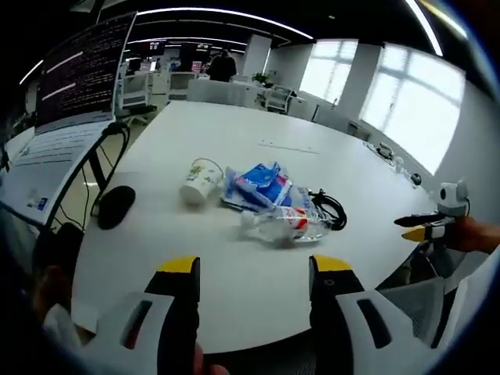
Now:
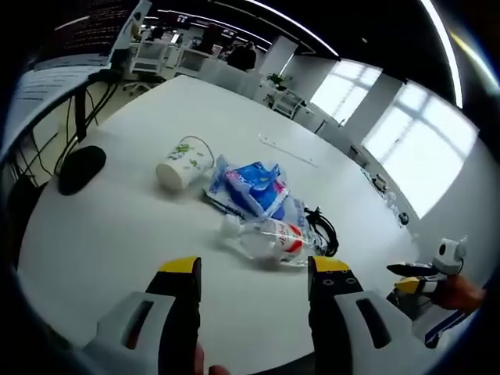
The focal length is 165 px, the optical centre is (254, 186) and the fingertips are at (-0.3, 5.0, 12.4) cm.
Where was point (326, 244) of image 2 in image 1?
[331, 218]
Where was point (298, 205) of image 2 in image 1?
[302, 192]
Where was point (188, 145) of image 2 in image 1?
[199, 166]
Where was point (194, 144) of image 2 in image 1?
[204, 164]
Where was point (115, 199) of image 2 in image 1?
[151, 222]
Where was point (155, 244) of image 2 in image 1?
[191, 247]
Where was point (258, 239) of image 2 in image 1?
[271, 225]
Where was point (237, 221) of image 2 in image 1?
[253, 215]
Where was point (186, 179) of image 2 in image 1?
[205, 193]
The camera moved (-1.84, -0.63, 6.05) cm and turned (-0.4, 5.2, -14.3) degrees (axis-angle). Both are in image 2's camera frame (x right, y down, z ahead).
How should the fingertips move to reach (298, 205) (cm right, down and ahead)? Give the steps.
In image 1: (302, 192)
Lens distortion: small
Without the rotation = (302, 192) rotated by (0.4, -5.2, 14.3) degrees = (284, 200)
Parallax in x = 284 - 298 = -14 px
Pixels from centre = 284 - 254 = 30 px
Depth = (focal length · move right - pixels from centre · move ahead) / parallax = (165 · (-1.84) - 30 · 6.05) / (-14) = (-303.6 - 181.5) / (-14) = -485.1 / (-14) = 34.6 cm
Right of the camera ≈ 9.4 cm
Down from the camera ≈ 4.2 cm
Offset = (right, down, depth) - fingertips = (9.4, 4.2, 34.6) - (-0.3, 5.0, 12.4) = (9.7, -0.8, 22.2) cm
Would the fingertips close on that exact spot? no
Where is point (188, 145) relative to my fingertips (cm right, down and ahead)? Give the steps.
In image 1: (199, 166)
Lens distortion: small
Without the rotation = (199, 166) rotated by (0.4, -5.2, 14.3) degrees = (189, 149)
Parallax in y = 149 - 145 = 4 px, too small to triangulate
Depth ≈ 23.3 cm
Right of the camera ≈ -10.1 cm
Down from the camera ≈ -6.2 cm
Offset = (right, down, depth) - fingertips = (-10.1, -6.2, 23.3) - (-0.3, 5.0, 12.4) = (-9.8, -11.2, 10.9) cm
Would the fingertips close on that exact spot? no
